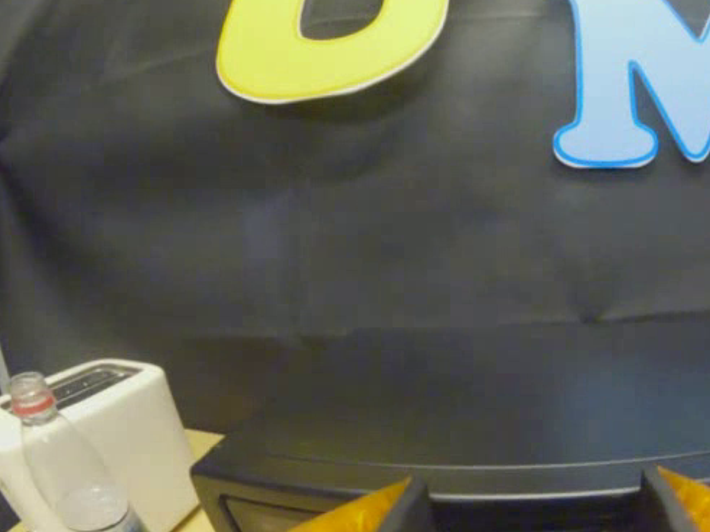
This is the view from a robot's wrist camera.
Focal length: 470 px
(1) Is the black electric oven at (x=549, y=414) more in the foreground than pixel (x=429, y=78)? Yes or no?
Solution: yes
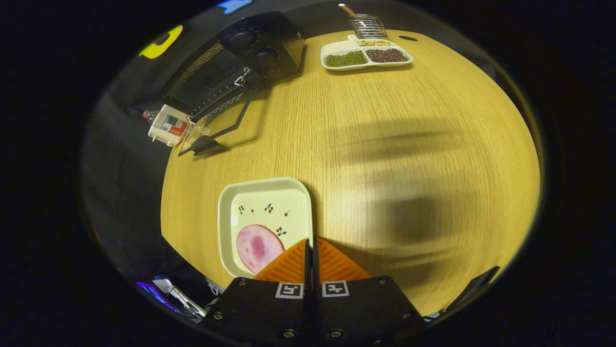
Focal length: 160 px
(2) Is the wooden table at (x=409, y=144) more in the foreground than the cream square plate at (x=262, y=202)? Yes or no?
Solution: yes
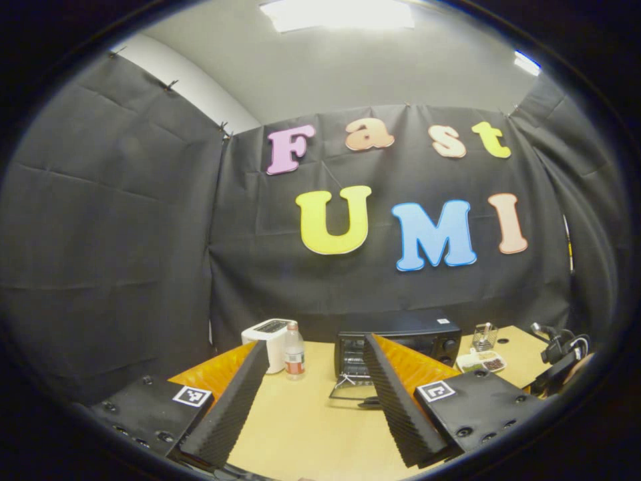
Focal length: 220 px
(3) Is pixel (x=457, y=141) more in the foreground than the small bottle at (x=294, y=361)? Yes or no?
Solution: no
